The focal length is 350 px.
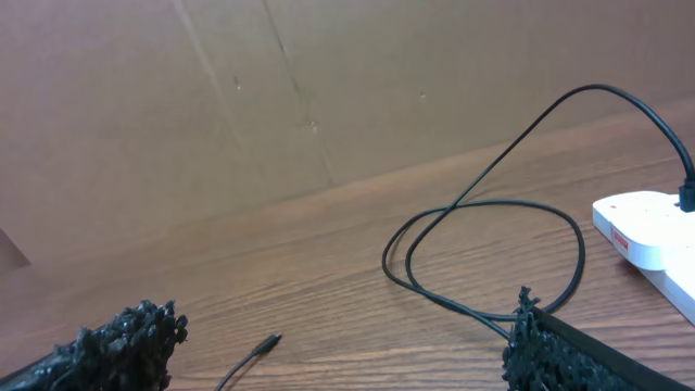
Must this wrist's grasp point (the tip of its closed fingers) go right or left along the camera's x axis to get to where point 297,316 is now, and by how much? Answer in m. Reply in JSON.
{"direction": "left", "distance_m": 0.051}

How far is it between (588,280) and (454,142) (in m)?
0.34

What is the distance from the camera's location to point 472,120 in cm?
57.3

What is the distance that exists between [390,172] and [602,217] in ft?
1.15

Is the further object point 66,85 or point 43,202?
point 43,202

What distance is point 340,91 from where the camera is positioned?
1.915ft

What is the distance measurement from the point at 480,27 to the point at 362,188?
30.5cm

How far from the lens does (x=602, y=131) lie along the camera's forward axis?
0.50 metres

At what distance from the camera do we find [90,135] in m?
0.69

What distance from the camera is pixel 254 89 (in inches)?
23.70

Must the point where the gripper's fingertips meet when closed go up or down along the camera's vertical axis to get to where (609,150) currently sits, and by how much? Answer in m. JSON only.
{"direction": "up", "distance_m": 0.091}

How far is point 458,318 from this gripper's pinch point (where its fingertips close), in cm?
24.7

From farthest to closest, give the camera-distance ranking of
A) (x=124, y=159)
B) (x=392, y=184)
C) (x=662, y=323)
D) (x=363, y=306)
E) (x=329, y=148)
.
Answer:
(x=124, y=159) > (x=329, y=148) > (x=392, y=184) > (x=363, y=306) > (x=662, y=323)

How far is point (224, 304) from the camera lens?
44.5cm

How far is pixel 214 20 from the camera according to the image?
562 millimetres

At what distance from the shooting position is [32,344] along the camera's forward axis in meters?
0.52

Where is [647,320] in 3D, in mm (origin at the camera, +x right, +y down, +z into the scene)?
(219, 92, 252)

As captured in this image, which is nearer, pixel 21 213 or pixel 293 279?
pixel 293 279

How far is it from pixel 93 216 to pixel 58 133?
190mm

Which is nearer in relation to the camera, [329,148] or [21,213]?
[329,148]

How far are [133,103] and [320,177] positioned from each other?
0.37m

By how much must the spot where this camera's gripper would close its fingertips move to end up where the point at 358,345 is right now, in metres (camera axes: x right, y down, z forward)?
(0.013, 0.103, 0.225)

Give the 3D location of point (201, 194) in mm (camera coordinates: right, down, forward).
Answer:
(-288, 2, 710)

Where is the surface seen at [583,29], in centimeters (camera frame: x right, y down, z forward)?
(34.1, -23.4, 49.7)

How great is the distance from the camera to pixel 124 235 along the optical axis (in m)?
0.79

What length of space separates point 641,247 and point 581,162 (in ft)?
0.76

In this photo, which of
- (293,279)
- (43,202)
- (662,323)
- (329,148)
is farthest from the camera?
(43,202)
